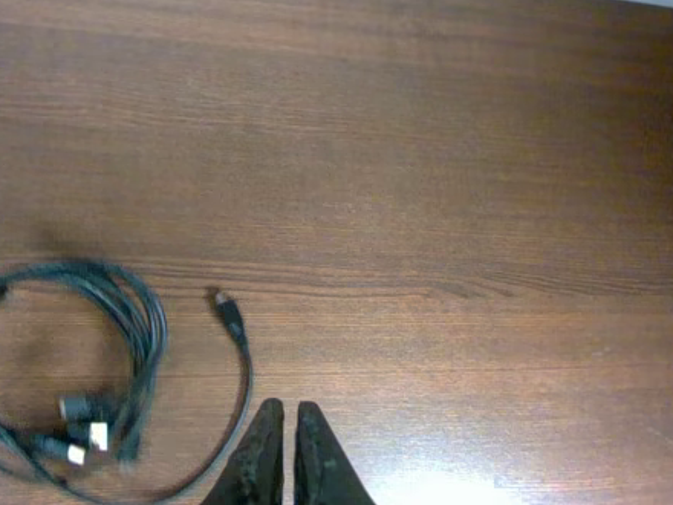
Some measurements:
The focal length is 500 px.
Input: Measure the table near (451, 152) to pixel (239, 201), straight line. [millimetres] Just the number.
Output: 251
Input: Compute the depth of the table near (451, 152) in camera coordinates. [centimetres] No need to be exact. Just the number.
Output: 57
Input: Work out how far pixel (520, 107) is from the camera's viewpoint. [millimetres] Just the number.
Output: 621
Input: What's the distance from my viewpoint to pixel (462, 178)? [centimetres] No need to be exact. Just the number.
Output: 57
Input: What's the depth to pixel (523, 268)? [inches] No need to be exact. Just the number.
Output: 22
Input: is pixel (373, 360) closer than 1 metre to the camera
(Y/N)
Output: Y.
